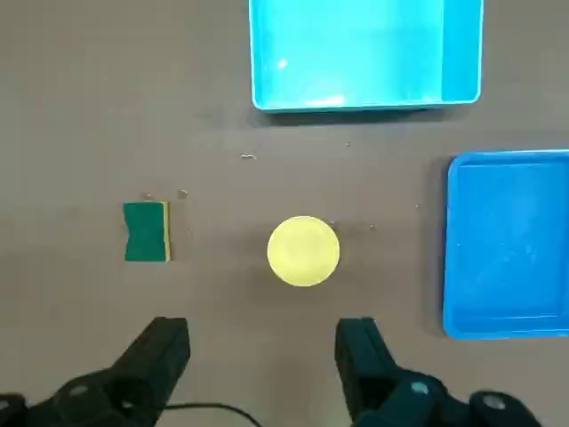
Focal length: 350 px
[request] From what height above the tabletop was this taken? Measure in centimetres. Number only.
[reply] 60.1
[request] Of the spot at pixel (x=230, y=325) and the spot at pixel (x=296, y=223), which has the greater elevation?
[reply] spot at pixel (x=296, y=223)
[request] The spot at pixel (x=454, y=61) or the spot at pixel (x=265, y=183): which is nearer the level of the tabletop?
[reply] spot at pixel (x=265, y=183)
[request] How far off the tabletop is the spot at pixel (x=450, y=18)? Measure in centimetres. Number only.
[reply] 1.8
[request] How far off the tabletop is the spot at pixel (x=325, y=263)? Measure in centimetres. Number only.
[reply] 3.0
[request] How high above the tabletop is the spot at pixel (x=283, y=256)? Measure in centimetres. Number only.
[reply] 2.1
